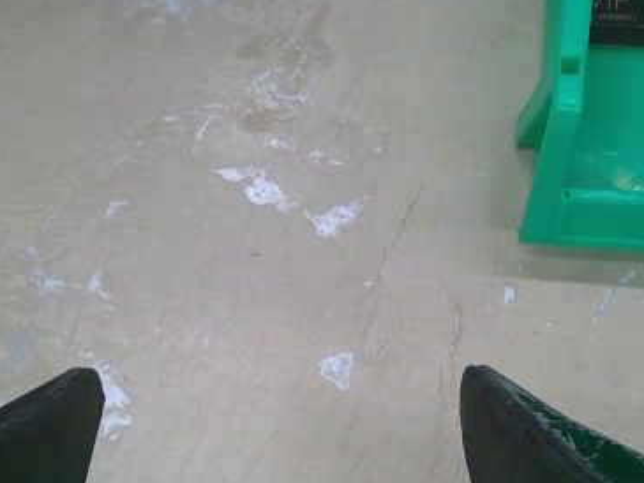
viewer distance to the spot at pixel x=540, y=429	0.103 meters.
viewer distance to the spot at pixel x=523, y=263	0.315 meters.
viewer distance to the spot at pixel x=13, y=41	0.355 meters.
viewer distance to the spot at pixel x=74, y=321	0.325 meters.
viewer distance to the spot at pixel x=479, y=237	0.319 meters.
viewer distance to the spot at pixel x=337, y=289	0.319 meters.
